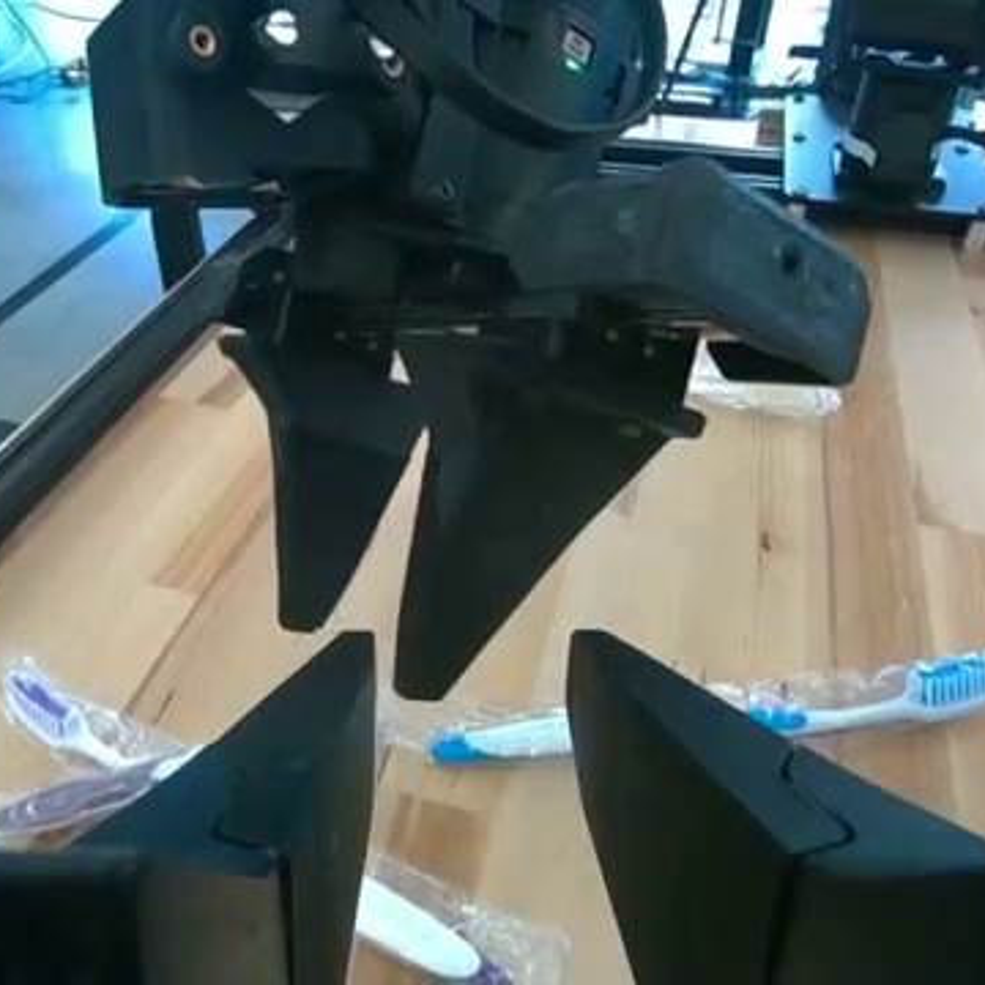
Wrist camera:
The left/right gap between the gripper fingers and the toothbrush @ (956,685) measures 6.6 in to the right.
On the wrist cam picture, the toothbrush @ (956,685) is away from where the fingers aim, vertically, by 3.8 in down.
